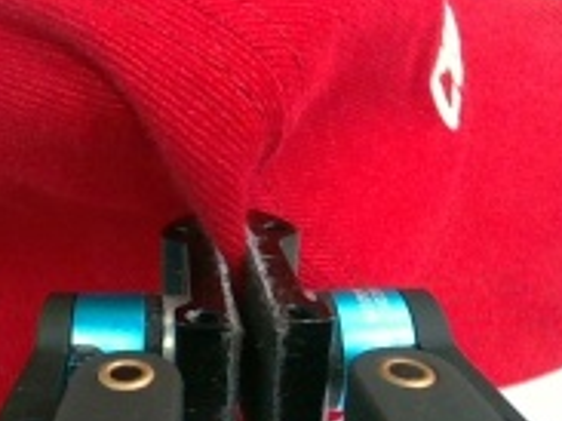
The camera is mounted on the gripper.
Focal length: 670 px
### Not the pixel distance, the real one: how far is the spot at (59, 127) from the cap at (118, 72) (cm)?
1.3

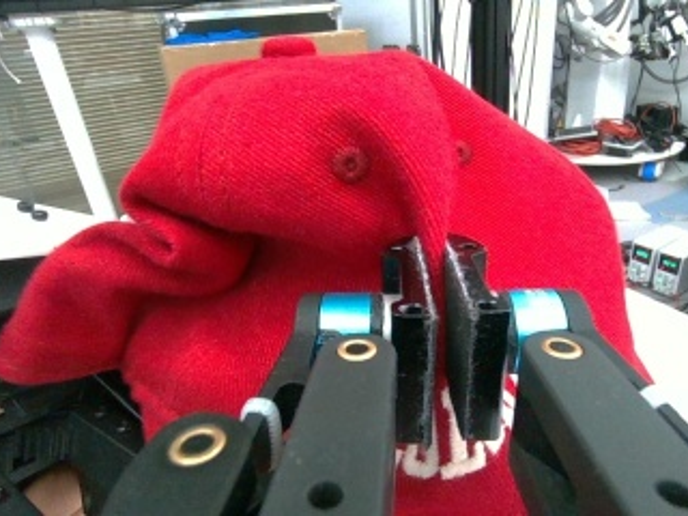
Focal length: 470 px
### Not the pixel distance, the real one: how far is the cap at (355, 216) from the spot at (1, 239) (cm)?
12.2

